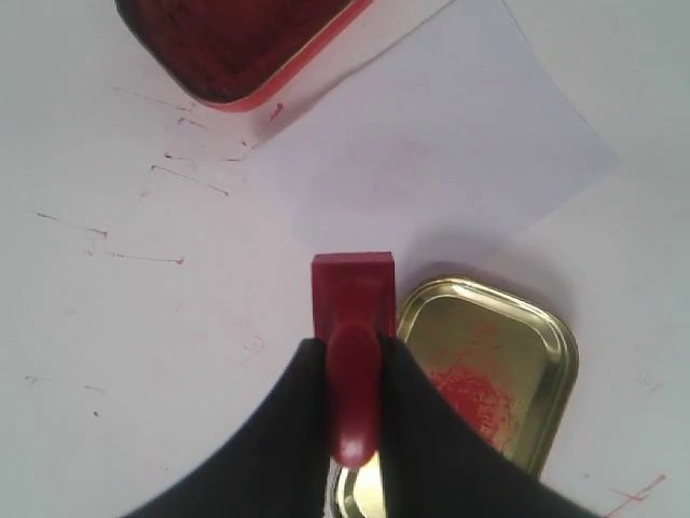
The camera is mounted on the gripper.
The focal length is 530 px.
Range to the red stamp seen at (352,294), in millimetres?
126 mm
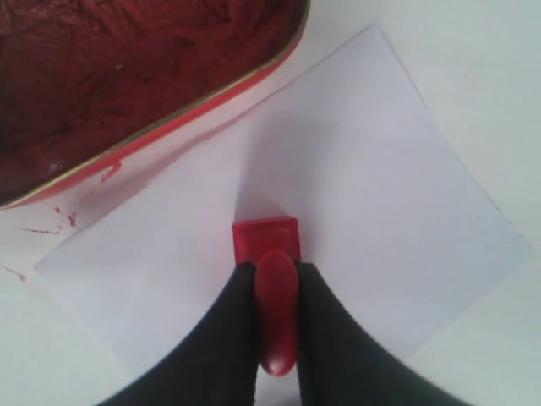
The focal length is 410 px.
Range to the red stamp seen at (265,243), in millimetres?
130 mm
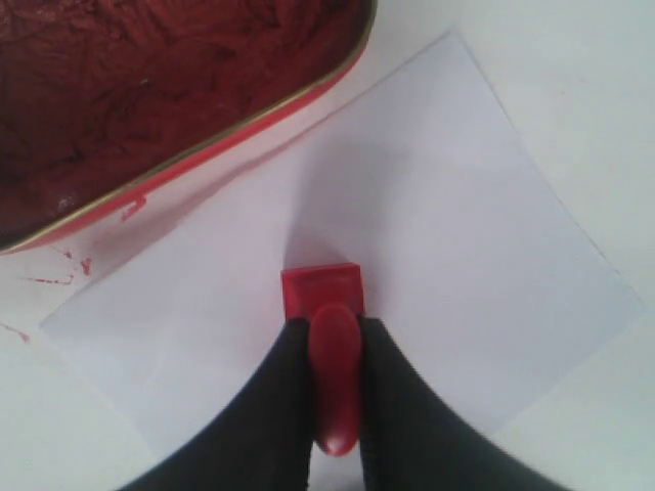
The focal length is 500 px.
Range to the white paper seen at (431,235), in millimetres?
148 mm
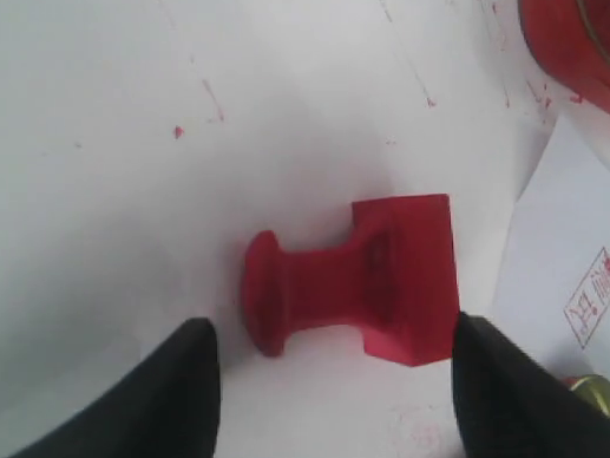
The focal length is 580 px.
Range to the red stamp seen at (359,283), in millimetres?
154 mm
